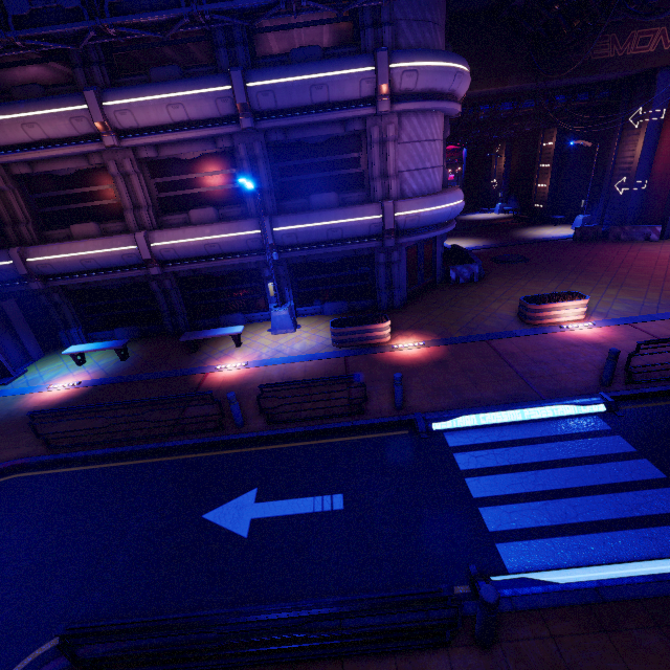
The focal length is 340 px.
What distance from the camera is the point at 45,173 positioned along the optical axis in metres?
13.2

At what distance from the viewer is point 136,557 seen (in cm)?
632

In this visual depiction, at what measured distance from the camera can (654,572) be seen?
5.01m

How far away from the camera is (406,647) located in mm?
4488

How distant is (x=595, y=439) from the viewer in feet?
24.9

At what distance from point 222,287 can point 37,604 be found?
1179 centimetres

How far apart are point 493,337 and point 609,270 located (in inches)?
397

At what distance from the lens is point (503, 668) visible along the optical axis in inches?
167

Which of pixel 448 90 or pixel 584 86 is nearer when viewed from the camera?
pixel 448 90

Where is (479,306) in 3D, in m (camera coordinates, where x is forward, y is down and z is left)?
(14.67, -1.26, -6.35)

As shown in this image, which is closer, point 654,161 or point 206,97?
point 206,97

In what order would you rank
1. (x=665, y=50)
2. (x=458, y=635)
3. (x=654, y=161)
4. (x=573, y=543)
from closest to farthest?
1. (x=458, y=635)
2. (x=573, y=543)
3. (x=665, y=50)
4. (x=654, y=161)

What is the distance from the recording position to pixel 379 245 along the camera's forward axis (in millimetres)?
13945

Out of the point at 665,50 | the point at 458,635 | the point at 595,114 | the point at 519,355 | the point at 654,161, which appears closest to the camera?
the point at 458,635

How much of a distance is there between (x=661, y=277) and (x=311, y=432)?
57.4 feet

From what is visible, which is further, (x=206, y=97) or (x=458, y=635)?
(x=206, y=97)

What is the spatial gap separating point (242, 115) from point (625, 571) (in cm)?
1506

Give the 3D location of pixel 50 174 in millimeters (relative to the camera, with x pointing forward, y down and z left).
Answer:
(13289, -6375, 11275)

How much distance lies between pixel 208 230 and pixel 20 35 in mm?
6635

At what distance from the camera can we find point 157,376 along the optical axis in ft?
40.1

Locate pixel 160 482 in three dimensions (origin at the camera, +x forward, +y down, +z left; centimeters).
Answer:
(793, 348, 412)

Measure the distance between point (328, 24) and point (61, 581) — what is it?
16.9 metres

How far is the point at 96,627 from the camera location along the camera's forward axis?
4.06m
